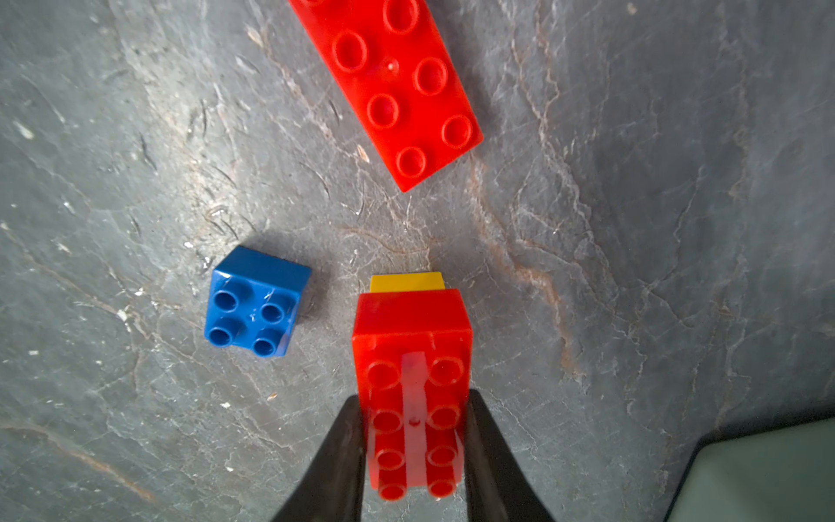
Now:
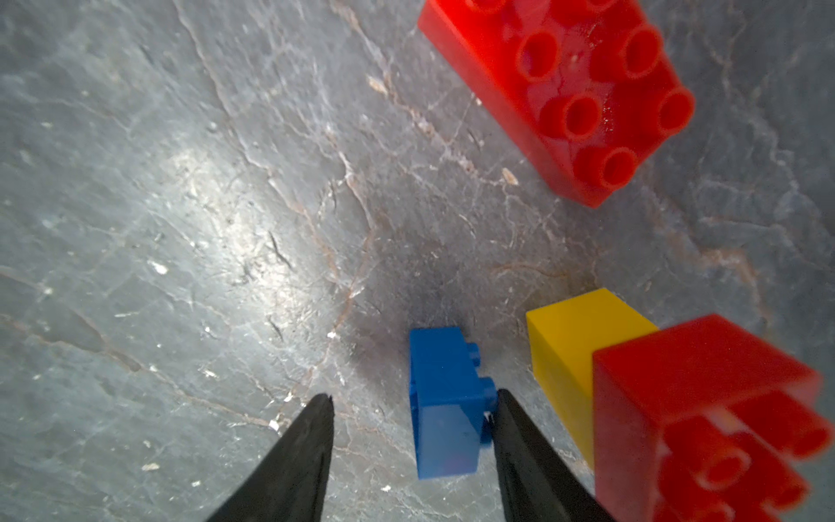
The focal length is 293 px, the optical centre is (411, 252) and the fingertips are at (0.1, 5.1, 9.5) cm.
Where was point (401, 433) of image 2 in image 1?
[245, 355]
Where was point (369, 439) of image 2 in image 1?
[213, 353]
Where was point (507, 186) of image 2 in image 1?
[359, 161]
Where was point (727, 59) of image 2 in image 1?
[543, 116]
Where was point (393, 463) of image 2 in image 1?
[235, 382]
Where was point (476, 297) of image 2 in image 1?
[324, 250]
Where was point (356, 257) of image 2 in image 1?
[219, 180]
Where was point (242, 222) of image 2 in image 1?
[115, 115]
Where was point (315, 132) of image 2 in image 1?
[193, 58]
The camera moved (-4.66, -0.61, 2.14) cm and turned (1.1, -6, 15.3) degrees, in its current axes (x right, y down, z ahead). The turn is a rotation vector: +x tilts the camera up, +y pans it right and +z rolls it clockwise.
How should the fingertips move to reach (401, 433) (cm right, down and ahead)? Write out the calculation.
Match in image 1: (245, 355)
Lens distortion: small
Corrected for the turn = (245, 355) rotated by (-1.1, 6, -15.3) degrees = (314, 391)
Disparity in x = 314 - 401 = -87 px
Pixels from centre = 314 - 411 = -97 px
Depth = (focal length * move right - pixels from centre * move ahead) / disparity = (293 * (-4.66) - (-97) * 2.14) / (-87) = (-1365.38 - (-207.58)) / (-87) = -1157.8 / (-87) = 13.3 cm
Right of the camera ~ -0.4 cm
Down from the camera ~ 7.7 cm
Offset = (right, down, depth) - fingertips = (-0.4, 7.7, 13.3) - (0.1, 5.1, 9.5) = (-0.5, 2.6, 3.8) cm
Is that point where the fingertips would close? no
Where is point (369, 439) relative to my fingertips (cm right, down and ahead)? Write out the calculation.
Match in image 1: (213, 353)
Lens distortion: small
Corrected for the turn = (213, 353) rotated by (-1.1, 6, -15.3) degrees = (285, 396)
Disparity in x = 285 - 369 = -84 px
Pixels from centre = 285 - 411 = -126 px
Depth = (focal length * move right - pixels from centre * move ahead) / disparity = (293 * (-4.66) - (-126) * 2.14) / (-84) = (-1365.38 - (-269.64)) / (-84) = -1095.74 / (-84) = 13.0 cm
Right of the camera ~ -1.9 cm
Down from the camera ~ 7.7 cm
Offset = (right, down, depth) - fingertips = (-1.9, 7.7, 13.0) - (0.1, 5.1, 9.5) = (-2.0, 2.6, 3.5) cm
Is that point where the fingertips would close? no
